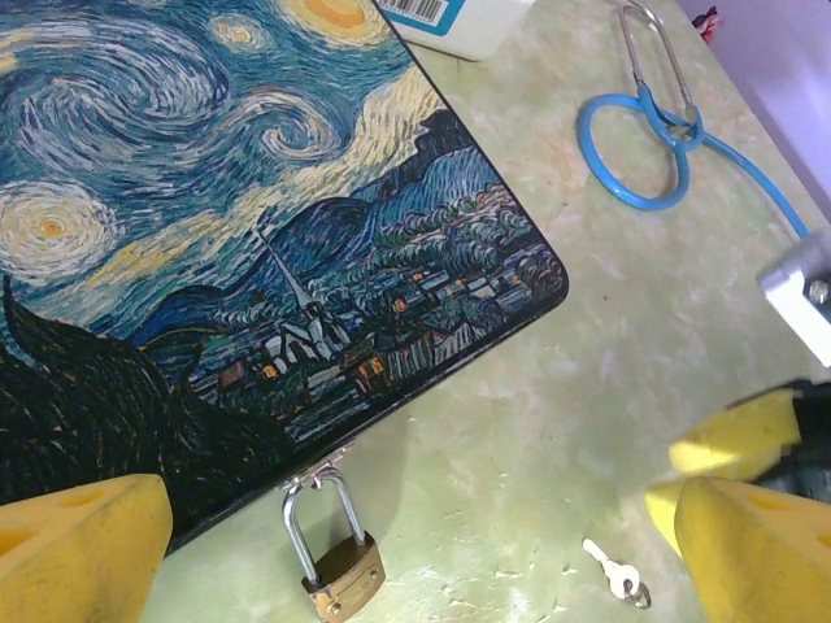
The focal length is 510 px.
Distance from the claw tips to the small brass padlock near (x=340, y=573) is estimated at 11.5 centimeters.
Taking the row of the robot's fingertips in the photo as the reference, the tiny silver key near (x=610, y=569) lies below it.
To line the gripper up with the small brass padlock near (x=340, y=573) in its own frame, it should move 2.9 centimeters left and 10.1 centimeters down.
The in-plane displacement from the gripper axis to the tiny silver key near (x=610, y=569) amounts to 9.6 centimeters right and 16.6 centimeters down.
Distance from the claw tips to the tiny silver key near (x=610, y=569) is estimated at 21.3 centimeters.
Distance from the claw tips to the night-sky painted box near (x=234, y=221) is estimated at 10.3 centimeters.
